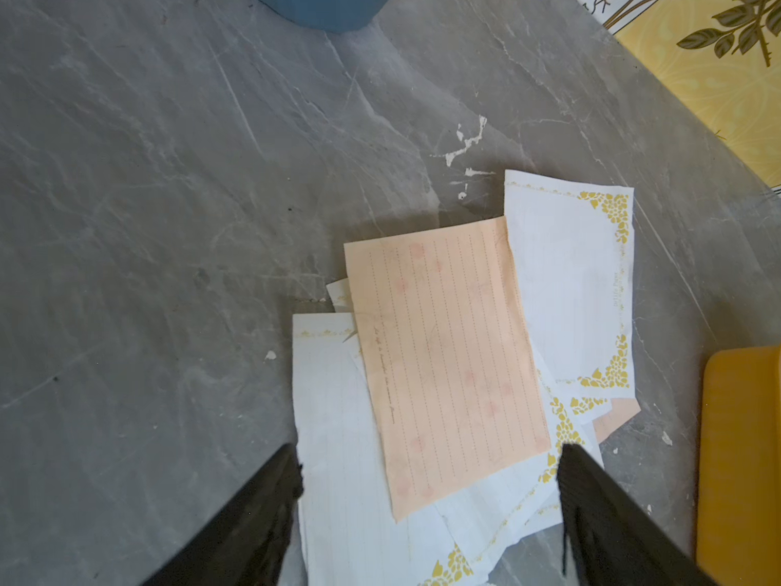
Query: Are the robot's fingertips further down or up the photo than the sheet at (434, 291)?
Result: down
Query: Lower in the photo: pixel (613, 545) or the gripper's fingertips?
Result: pixel (613, 545)
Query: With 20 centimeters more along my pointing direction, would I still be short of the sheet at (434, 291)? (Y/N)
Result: N
